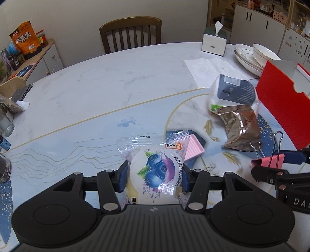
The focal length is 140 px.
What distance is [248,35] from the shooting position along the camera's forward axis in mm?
1563

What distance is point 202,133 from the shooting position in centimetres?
25.1

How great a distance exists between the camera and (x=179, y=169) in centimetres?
12.1

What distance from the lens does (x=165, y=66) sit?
38.9 centimetres

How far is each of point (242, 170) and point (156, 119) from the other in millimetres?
182

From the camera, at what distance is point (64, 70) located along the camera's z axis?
428 mm

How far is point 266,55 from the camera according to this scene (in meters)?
0.347

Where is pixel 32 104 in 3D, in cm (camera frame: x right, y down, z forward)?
(-38.2, -7.9, 33.4)

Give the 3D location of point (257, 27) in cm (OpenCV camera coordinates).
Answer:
(154.1, -150.2, 131.8)

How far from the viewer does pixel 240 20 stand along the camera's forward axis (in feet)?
5.030

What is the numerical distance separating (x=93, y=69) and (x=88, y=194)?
1.217 feet

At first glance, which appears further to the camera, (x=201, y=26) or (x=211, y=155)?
(x=201, y=26)

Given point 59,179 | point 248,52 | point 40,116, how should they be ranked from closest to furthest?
point 59,179
point 40,116
point 248,52

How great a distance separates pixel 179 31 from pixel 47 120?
1.214 meters

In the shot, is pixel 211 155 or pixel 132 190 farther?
pixel 211 155

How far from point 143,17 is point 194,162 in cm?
104.3

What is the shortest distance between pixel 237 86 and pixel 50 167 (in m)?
0.385

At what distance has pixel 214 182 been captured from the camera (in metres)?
0.092

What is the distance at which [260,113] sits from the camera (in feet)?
0.906

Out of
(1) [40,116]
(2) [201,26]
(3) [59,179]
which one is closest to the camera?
(3) [59,179]

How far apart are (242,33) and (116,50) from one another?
2.097m

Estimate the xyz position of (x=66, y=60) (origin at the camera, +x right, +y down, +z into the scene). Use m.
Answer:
(-0.693, -0.546, 0.913)

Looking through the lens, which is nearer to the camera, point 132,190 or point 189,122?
point 132,190
